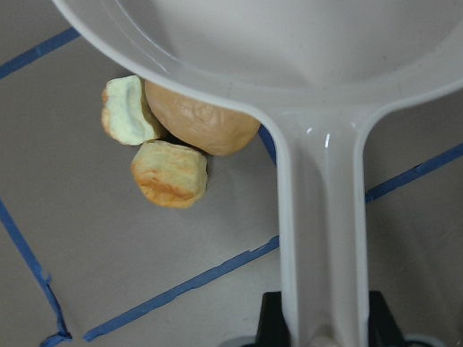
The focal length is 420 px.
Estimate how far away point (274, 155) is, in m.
0.356
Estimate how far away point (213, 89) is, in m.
0.182
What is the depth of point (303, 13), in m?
0.211
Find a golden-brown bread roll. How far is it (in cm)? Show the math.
Location: (218, 129)
Edges: (150, 107), (249, 141)
Apparent span = sqrt((249 - 150)^2 + (141 - 107)^2) = 105 px
Physical span ≈ 7.7 cm
Depth = focal length * physical span / apparent span = 420 * 7.7 / 105 = 30.8 cm
